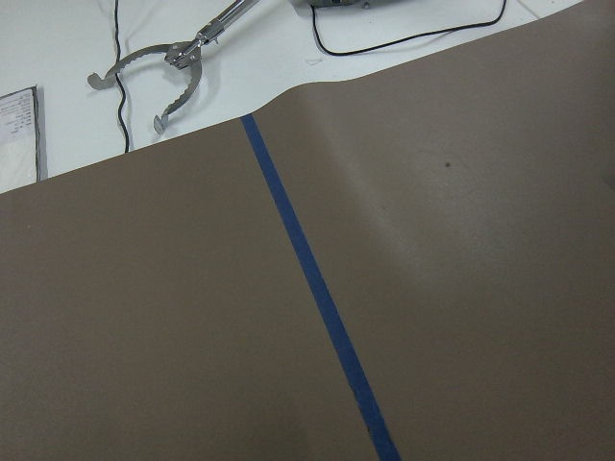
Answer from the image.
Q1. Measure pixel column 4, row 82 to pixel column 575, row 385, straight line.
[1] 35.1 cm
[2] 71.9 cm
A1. [2]

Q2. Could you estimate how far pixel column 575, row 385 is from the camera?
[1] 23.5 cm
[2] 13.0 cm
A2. [1]

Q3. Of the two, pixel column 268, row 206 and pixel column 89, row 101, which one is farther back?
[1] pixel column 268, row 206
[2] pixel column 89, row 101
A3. [2]

